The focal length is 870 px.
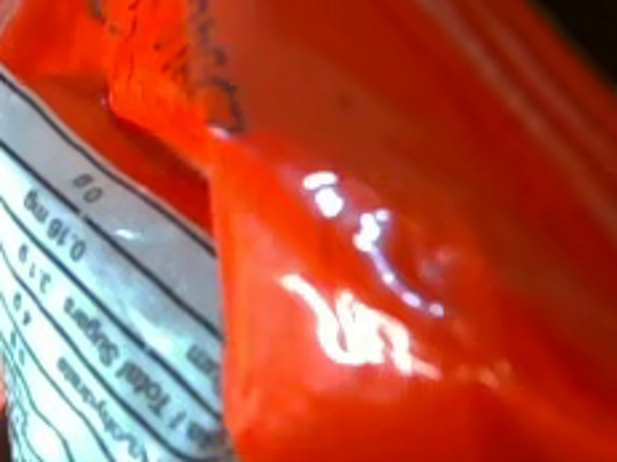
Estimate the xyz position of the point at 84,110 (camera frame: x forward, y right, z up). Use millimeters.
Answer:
(65, -17, 9)

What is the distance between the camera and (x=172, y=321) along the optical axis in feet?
0.20

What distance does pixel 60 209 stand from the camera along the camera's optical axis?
0.208ft

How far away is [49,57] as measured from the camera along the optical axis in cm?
6.7

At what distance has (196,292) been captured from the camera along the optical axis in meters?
0.06

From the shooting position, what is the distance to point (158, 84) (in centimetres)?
6.1

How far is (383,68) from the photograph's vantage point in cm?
5.9

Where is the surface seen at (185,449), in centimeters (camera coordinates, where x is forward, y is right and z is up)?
(6.0, -0.8, -1.5)

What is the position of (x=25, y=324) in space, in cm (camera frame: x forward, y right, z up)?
(6.4, -2.1, -0.7)

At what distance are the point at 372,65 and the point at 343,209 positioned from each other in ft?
0.03

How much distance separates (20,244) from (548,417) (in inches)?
1.47

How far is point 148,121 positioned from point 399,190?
19mm

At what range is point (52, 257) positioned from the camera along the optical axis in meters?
0.06

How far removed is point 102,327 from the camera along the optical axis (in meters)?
0.06

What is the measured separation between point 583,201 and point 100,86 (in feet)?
0.11

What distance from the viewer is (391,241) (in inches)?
2.14

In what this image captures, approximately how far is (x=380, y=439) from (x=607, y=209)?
19mm
